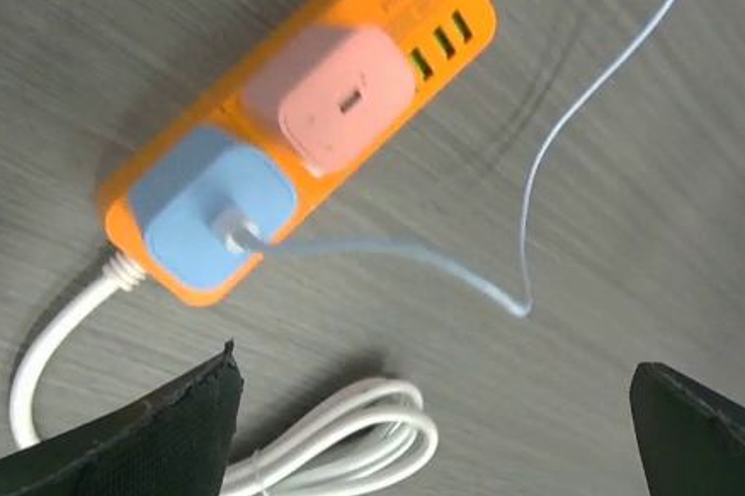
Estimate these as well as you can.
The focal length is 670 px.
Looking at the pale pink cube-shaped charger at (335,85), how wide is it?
About 4.2 cm

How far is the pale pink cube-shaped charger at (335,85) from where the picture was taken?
About 19.1 cm

